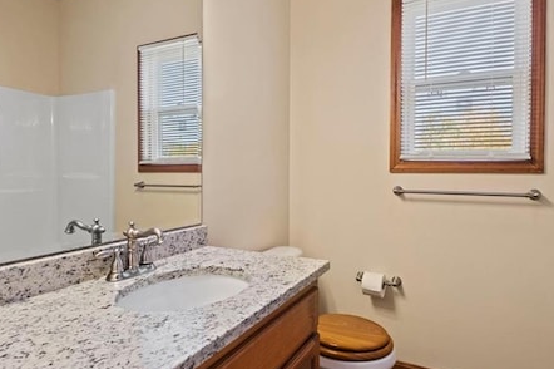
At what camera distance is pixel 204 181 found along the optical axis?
5.01ft

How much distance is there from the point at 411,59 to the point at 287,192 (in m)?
1.02

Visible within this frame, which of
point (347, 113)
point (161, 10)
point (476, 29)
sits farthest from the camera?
point (347, 113)

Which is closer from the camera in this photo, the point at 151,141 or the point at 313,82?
the point at 151,141

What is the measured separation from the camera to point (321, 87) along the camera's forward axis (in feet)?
6.90

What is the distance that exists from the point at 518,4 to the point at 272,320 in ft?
5.85

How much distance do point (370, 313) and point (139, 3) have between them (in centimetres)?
186

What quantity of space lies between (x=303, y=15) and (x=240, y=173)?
3.61ft

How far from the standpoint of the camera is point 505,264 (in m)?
1.70

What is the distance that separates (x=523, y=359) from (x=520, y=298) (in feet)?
0.94

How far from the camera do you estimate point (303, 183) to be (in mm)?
2192

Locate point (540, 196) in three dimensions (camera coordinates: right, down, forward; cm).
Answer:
(119, 5, 161)

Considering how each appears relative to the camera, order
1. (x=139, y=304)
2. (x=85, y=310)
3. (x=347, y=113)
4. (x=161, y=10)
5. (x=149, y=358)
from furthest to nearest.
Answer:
1. (x=347, y=113)
2. (x=161, y=10)
3. (x=139, y=304)
4. (x=85, y=310)
5. (x=149, y=358)

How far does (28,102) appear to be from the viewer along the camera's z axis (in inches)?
36.9

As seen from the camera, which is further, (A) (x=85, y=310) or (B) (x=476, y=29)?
(B) (x=476, y=29)

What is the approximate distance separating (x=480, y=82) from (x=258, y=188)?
1.22 metres

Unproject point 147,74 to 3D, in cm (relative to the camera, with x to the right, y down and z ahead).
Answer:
(-47, -40, 129)

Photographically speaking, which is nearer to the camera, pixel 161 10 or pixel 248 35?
pixel 161 10

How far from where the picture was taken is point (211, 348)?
0.66 meters

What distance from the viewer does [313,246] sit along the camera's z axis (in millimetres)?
2173

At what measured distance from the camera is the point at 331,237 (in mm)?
2119

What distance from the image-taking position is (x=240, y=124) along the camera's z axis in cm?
175

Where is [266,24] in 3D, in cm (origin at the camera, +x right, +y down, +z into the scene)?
(-6, -88, 195)
